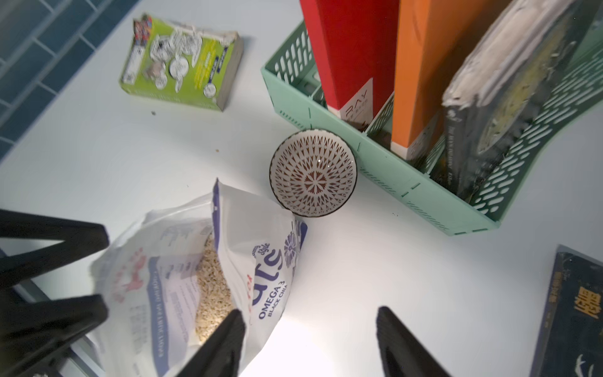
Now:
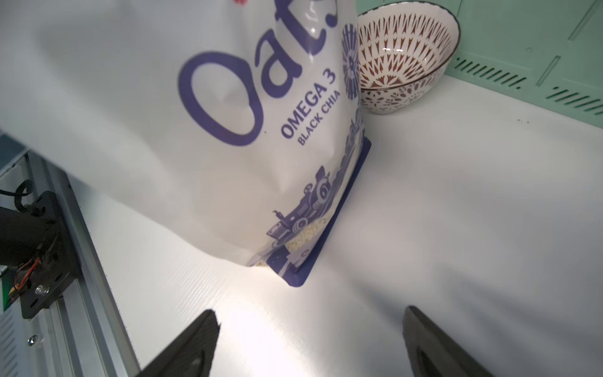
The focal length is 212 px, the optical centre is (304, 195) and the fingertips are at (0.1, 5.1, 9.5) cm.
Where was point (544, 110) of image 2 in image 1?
[405, 208]
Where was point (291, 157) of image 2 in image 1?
[265, 322]
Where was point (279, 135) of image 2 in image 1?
[258, 319]
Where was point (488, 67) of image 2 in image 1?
[377, 179]
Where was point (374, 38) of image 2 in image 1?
[305, 147]
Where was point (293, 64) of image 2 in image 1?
[262, 286]
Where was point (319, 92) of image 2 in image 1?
[276, 290]
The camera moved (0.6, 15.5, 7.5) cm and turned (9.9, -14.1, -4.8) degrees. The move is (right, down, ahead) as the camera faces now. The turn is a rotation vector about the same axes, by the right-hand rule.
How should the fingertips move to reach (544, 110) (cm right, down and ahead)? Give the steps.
In image 1: (405, 208)
Lens distortion: small
With the camera's turn undone = (405, 208) rotated by (-9.9, 14.1, 4.8) degrees = (481, 264)
Shift in y = 264 - 110 = 154 px
Pixels from centre = 264 - 195 = 69 px
Depth = (focal length · move down - pixels from centre · move ahead) / shift = (212 · 15.5 - 69 · 7.5) / 154 = (3286 - 517.5) / 154 = 2768.5 / 154 = 18.0 cm
Right of the camera ≈ 20.4 cm
Down from the camera ≈ -6.8 cm
From the fingertips = (right, down, depth) - fingertips = (20.4, -6.8, 18.0) - (0.1, 5.1, 9.5) = (20.3, -11.9, 8.5) cm
Is that point where the fingertips would close? no
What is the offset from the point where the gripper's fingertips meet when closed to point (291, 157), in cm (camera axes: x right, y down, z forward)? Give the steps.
In image 1: (265, 322)
Lens distortion: small, but non-square pixels can throw off triangulation
Estimated depth ≈ 10.0 cm
Right of the camera ≈ -0.6 cm
Down from the camera ≈ -1.6 cm
From the fingertips = (right, down, depth) - fingertips = (-0.6, -1.6, 10.0) - (0.1, 5.1, 9.5) = (-0.7, -6.7, 0.5) cm
Is that point where the fingertips would close? no
